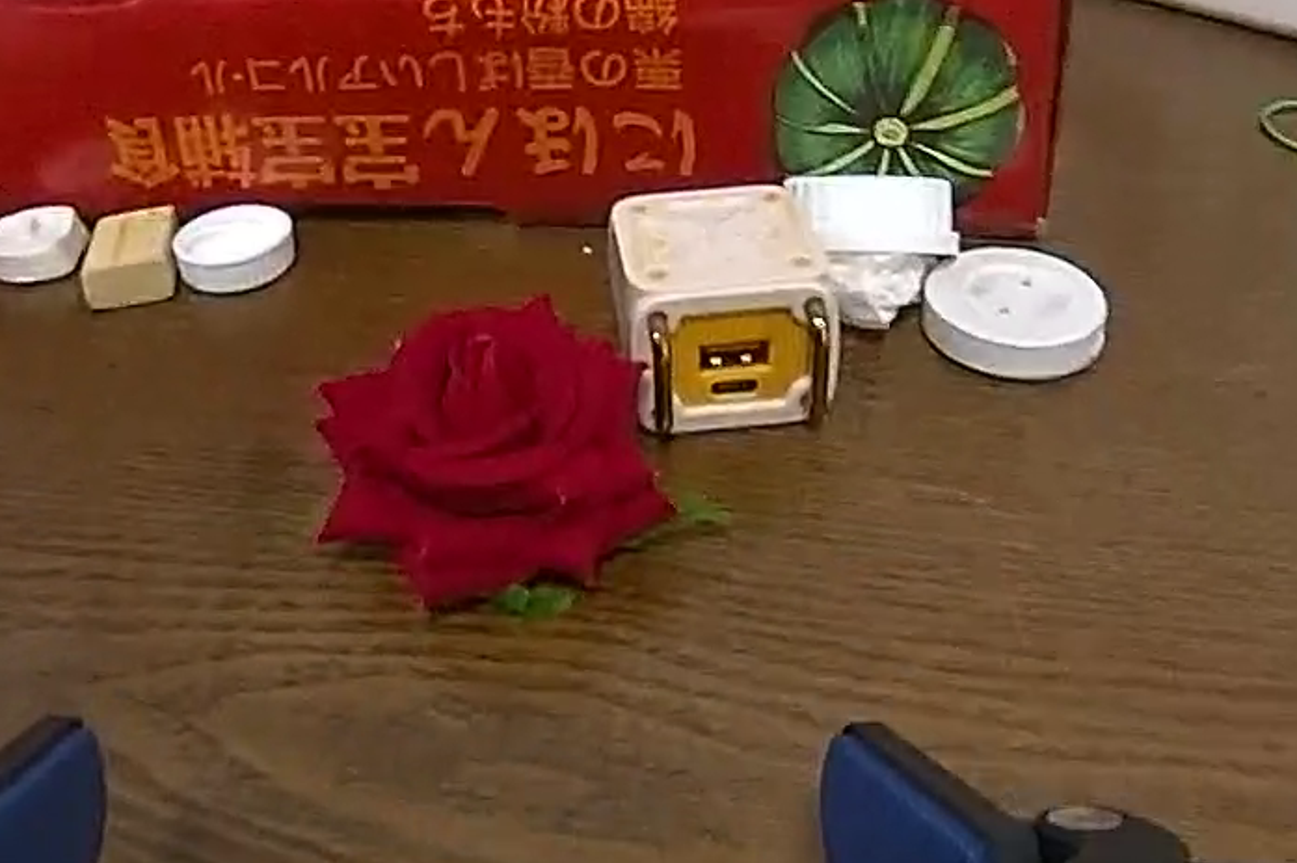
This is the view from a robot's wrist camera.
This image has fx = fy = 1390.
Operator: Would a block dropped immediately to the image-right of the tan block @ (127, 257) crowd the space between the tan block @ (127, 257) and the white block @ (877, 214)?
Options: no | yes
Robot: yes
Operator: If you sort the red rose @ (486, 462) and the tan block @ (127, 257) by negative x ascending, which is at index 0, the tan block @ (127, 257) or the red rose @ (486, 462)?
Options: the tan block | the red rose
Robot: the red rose
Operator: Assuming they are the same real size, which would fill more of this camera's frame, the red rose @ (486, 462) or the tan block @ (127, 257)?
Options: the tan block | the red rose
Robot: the red rose
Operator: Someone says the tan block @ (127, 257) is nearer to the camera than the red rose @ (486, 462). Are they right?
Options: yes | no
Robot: no
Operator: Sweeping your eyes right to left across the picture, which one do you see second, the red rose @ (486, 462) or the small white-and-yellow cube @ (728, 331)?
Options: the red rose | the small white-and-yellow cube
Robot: the red rose
